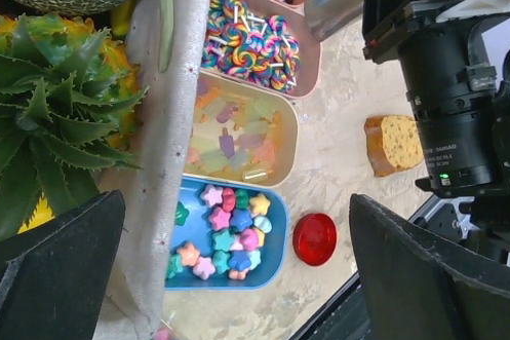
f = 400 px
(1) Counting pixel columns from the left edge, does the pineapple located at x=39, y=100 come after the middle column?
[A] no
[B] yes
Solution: A
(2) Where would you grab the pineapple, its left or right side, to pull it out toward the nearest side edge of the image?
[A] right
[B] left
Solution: B
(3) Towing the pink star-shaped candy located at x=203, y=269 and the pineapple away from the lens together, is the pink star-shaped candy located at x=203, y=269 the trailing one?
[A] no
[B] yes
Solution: A
